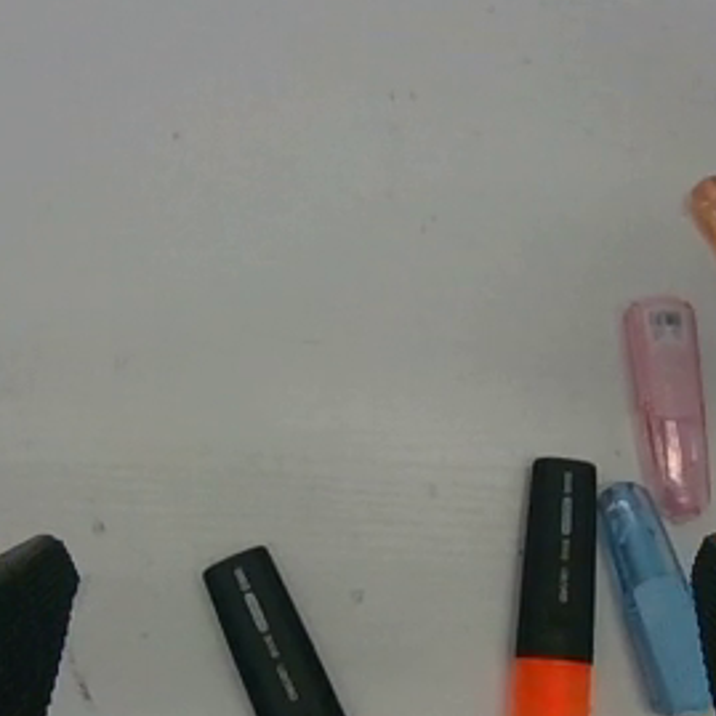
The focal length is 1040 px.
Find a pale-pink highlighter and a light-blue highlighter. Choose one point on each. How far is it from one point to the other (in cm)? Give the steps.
Pale-pink highlighter: at (666, 403), depth ≈ 38.7 cm
Light-blue highlighter: at (650, 594), depth ≈ 36.9 cm
Offset in the image plane ≈ 6.9 cm
Depth offset = 38.7 - 36.9 = 1.8 cm
Total distance = √(offset in the image plane² + depth offset²) = √(6.9² + 1.8²) = 7.1 cm
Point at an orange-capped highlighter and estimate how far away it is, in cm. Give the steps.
Position in the image: (552, 605)
Edges: (521, 607), (596, 611)
Span in pixels = √((596 - 521)² + (611 - 607)²) = 75 px
Physical span ≈ 2.6 cm
Depth = focal length · physical span / span in pixels = 1040 · 2.6 / 75 = 36.1 cm
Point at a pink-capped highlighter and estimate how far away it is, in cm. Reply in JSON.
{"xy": [294, 704], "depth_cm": 34.0}
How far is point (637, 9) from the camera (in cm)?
44.3
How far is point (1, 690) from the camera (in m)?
0.128
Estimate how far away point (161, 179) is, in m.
0.395
